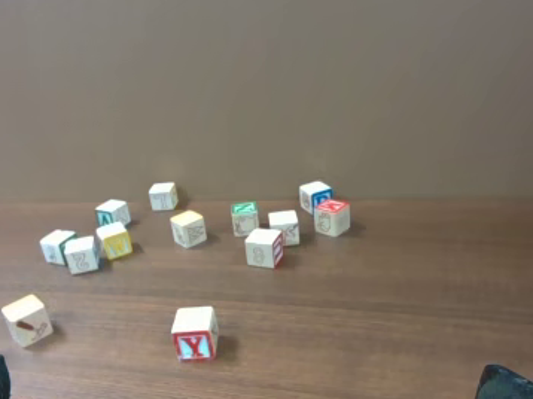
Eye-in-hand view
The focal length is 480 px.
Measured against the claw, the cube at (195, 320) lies left.
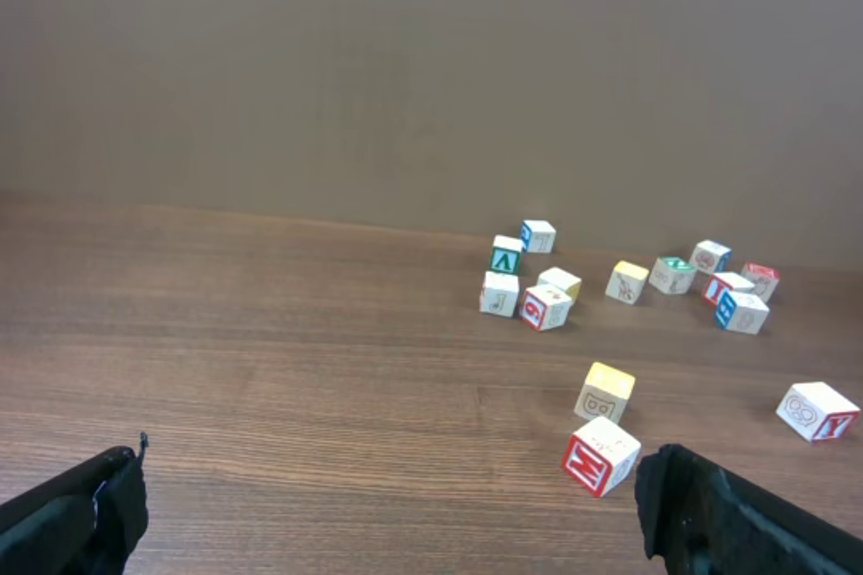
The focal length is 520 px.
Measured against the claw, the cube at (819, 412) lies right.
